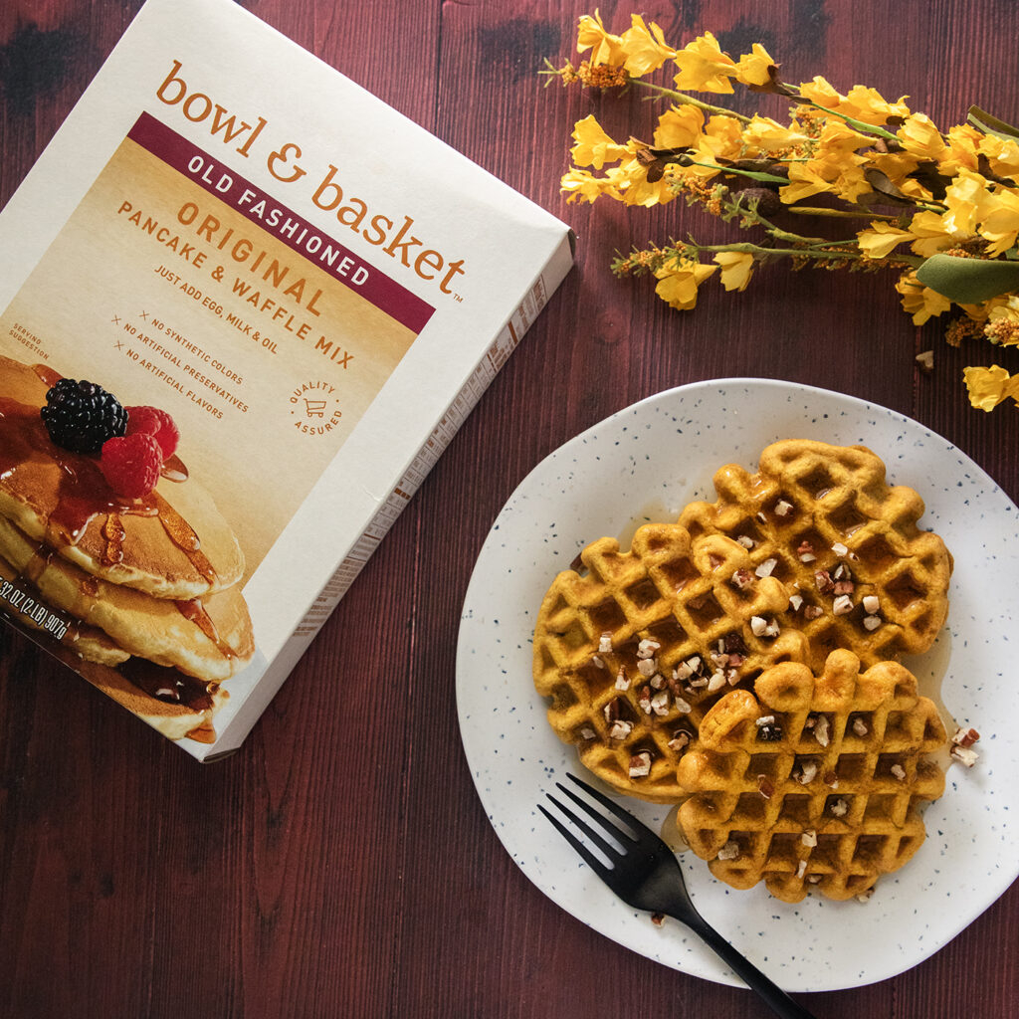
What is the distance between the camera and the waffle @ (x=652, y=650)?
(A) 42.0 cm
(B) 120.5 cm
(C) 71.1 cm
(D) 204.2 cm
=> A
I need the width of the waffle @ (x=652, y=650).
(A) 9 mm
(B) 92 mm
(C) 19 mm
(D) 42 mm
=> B
